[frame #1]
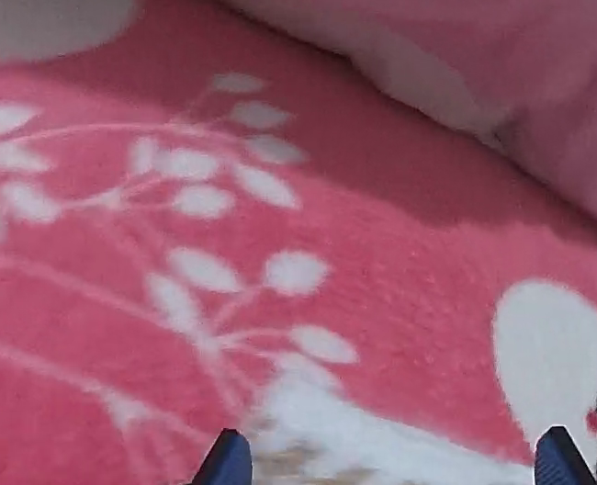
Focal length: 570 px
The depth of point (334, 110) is 226 mm.
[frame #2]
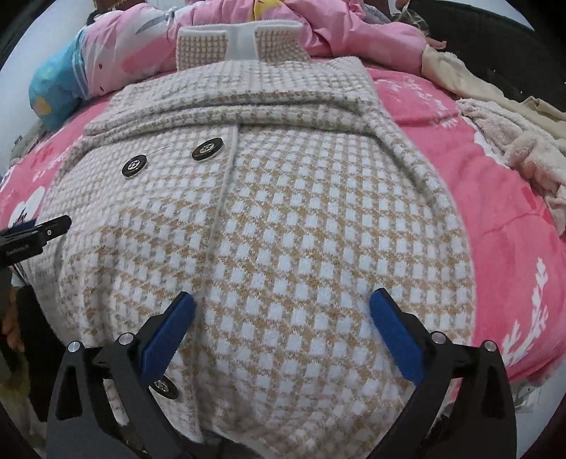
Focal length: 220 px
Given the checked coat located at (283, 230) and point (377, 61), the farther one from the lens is point (377, 61).
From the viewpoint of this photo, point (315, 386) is 92 mm away.
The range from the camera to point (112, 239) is 116 mm.
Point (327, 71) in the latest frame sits 233 mm from the camera.
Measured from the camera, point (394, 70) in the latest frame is 361 mm away.
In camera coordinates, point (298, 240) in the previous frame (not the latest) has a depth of 187 mm.
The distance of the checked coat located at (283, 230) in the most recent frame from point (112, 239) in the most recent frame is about 117 mm.
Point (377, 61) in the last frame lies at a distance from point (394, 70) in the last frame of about 49 mm.
